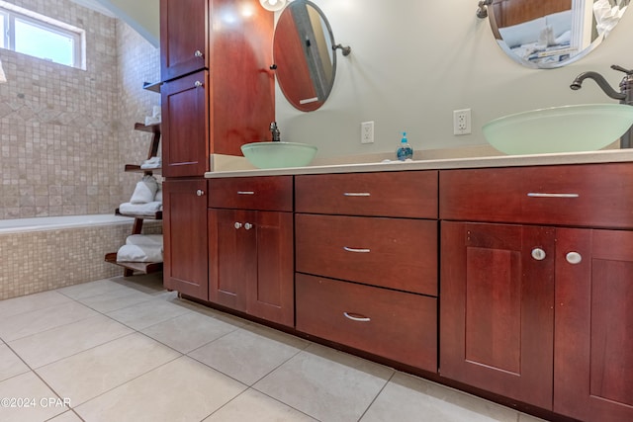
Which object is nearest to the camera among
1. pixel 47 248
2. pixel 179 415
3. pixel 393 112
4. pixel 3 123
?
pixel 179 415

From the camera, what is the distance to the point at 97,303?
191 centimetres

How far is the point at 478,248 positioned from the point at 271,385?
0.89m

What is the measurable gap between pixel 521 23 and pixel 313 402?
178 cm

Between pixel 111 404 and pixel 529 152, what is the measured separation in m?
1.66

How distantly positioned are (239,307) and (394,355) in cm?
84

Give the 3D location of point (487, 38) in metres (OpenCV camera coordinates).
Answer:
(0.79, -0.80, 1.35)

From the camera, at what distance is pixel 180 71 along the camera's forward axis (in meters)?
1.78

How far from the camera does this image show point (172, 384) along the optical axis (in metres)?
1.10

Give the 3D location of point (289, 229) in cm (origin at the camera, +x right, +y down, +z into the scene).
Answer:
(-13, 9, 135)

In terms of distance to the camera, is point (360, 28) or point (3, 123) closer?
point (360, 28)

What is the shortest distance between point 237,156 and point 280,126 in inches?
16.6

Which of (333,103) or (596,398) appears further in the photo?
(333,103)

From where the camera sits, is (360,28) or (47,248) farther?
(47,248)

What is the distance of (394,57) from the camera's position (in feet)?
5.16

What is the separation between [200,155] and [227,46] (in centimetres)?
68

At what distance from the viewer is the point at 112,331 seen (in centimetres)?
153

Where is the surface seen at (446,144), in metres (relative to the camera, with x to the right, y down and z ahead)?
(0.65, -0.33, 1.45)

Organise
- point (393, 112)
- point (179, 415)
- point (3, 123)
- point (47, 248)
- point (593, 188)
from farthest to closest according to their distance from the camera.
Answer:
point (3, 123) > point (47, 248) > point (393, 112) > point (179, 415) > point (593, 188)

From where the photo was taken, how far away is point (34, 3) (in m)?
3.08

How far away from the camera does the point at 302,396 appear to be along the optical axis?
104 centimetres

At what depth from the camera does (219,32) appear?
1689 millimetres

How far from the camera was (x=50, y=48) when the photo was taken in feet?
10.8
